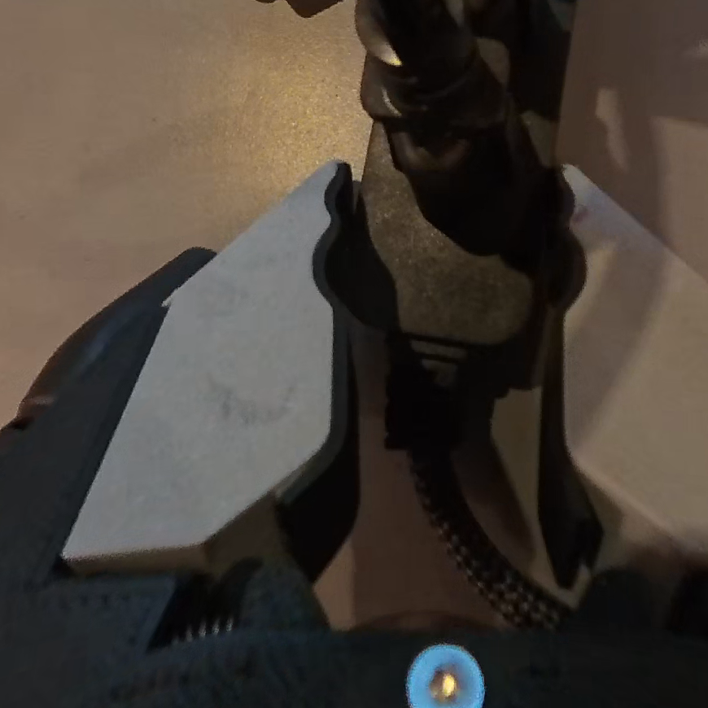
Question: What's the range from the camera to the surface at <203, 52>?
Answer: The depth is 0.165 m.

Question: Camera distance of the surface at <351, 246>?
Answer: Approximately 0.125 m.

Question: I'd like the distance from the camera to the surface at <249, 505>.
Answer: Looks like 0.073 m.

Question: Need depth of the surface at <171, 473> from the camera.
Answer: Close to 0.078 m.

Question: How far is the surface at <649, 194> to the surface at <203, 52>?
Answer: Best guess: 0.118 m.

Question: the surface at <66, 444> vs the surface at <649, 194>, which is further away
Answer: The surface at <649, 194>, by depth.

